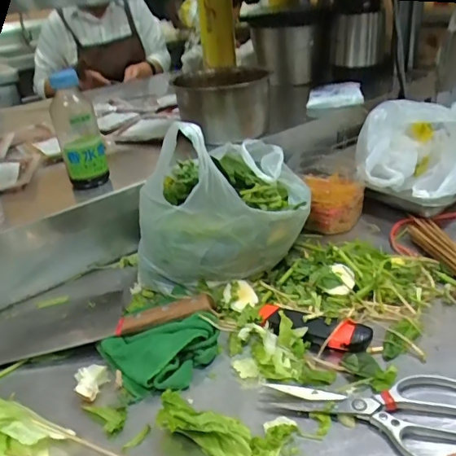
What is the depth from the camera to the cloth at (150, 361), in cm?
55.6
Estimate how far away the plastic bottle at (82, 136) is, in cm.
72.1
